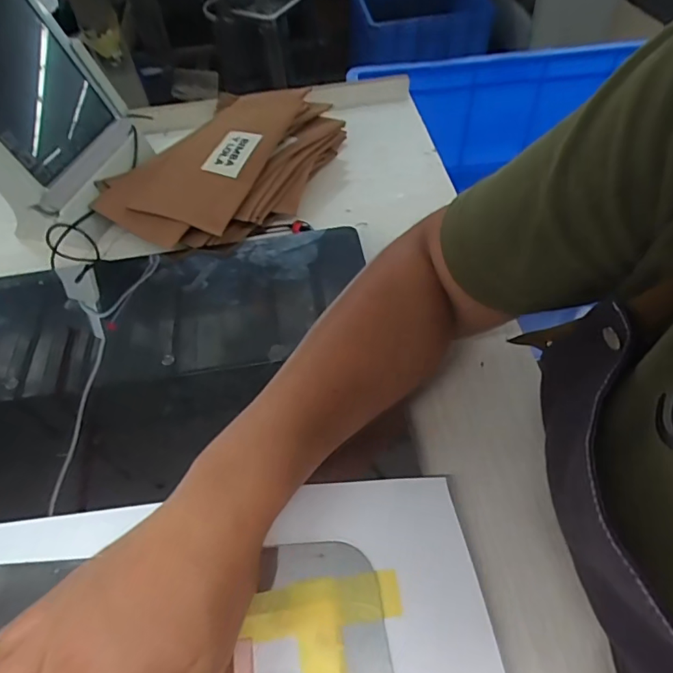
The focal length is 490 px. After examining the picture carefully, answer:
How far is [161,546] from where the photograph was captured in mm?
233

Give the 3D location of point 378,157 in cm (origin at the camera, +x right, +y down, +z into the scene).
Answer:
(4.9, -20.7, 56.8)

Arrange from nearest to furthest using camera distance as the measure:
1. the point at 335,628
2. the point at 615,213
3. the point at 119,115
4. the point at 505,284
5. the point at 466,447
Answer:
the point at 615,213, the point at 335,628, the point at 505,284, the point at 466,447, the point at 119,115

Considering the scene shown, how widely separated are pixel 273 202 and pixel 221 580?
0.349 m

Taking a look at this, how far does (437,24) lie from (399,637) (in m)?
2.134

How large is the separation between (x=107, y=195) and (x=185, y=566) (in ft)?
1.302

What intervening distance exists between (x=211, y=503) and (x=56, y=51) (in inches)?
18.76

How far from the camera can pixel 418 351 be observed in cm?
33.0

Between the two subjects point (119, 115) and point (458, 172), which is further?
point (458, 172)

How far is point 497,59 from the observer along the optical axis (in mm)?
794

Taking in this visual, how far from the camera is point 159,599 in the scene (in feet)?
0.719

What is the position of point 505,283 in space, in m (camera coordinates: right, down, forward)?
(0.102, -0.032, 0.295)

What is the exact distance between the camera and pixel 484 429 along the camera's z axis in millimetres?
349

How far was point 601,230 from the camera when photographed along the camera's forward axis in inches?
9.14

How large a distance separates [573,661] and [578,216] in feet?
0.772

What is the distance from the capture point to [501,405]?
35.8 centimetres

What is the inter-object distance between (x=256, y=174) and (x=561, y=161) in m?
0.318

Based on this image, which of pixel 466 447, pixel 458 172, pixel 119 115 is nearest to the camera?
pixel 466 447

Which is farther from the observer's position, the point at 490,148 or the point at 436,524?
the point at 490,148

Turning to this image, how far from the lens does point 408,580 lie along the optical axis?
0.282 metres

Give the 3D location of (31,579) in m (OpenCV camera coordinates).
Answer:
(-0.184, 0.147, 0.297)

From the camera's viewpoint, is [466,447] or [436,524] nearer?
[436,524]

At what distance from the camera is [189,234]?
0.465 m
